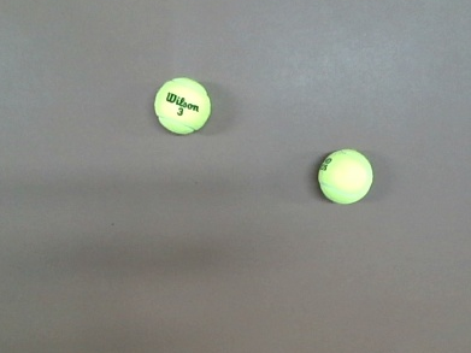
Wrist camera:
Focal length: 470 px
The real width of the ball at column 183, row 106 is roughly 6.7 cm.
The ball at column 183, row 106 sits 55.5 cm from the camera.
